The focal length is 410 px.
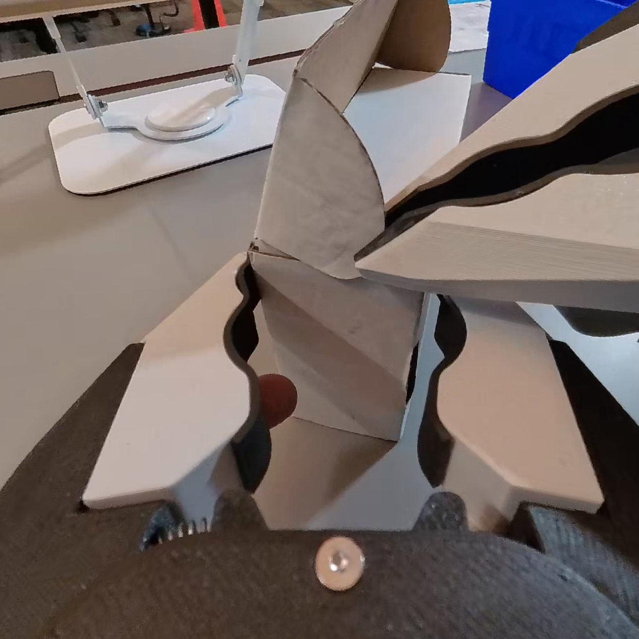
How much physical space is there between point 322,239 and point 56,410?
173 millimetres

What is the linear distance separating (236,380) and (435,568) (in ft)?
0.157

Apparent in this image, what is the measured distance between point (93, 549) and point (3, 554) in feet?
0.038

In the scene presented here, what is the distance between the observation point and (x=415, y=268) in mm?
89

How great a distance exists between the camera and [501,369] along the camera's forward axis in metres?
0.082

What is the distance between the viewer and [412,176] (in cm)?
12.8

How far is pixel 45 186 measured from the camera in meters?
0.331

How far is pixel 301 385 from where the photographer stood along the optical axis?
0.168 m

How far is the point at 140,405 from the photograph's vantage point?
0.260ft

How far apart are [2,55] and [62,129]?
10.790 ft

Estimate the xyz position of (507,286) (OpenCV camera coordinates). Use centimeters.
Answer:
(3.7, -0.7, 7.8)

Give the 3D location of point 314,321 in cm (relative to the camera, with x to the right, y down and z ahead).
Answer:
(-0.1, 0.0, 13.4)

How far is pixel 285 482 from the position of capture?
0.590 feet

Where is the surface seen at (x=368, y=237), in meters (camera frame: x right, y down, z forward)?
(0.013, -0.021, 0.102)

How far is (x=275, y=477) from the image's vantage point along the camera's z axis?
181 mm

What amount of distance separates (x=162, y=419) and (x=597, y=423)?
0.255 ft

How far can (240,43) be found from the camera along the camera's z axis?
1.178 feet
